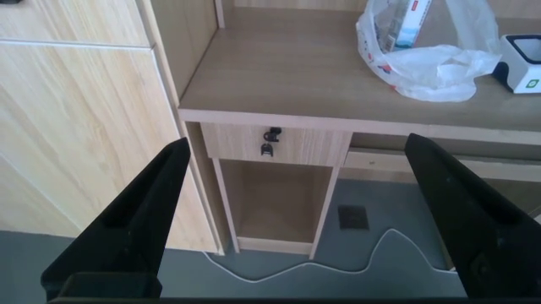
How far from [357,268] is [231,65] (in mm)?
797

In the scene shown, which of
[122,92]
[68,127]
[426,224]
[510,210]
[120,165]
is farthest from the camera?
[426,224]

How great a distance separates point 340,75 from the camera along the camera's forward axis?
550 millimetres

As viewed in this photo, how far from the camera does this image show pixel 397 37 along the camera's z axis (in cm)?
49.9

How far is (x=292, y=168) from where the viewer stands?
3.504 ft

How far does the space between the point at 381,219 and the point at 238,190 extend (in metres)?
0.590

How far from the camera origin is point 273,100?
0.498 meters

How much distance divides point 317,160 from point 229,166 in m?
0.246

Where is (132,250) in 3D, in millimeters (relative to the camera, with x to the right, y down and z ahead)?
(-39, 26, 78)

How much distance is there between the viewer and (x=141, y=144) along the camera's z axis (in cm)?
55.7

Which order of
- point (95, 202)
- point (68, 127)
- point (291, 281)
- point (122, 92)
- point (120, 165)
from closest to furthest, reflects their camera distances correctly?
point (122, 92) < point (68, 127) < point (120, 165) < point (95, 202) < point (291, 281)

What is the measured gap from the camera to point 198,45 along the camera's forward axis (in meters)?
0.559

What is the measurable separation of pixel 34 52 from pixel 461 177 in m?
0.566

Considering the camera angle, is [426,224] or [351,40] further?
[426,224]

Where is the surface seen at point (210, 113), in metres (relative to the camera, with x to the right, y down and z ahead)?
(-0.103, -0.075, 0.481)

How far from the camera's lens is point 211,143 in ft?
1.820

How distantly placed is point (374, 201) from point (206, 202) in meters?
0.721

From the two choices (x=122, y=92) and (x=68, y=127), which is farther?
(x=68, y=127)

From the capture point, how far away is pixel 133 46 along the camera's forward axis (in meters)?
0.402

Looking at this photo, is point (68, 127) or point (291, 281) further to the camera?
point (291, 281)

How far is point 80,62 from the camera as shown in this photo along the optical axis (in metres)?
0.430

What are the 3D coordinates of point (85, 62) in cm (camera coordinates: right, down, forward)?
(-28.6, -14.7, 42.9)

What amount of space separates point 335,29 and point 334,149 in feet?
1.057
